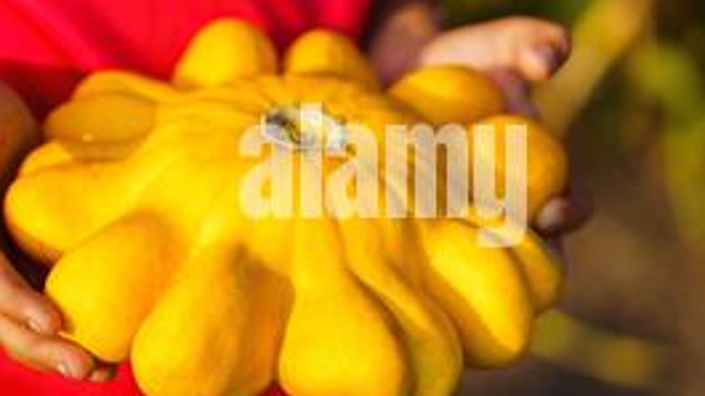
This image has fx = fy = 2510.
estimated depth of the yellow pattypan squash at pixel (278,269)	96.1 centimeters
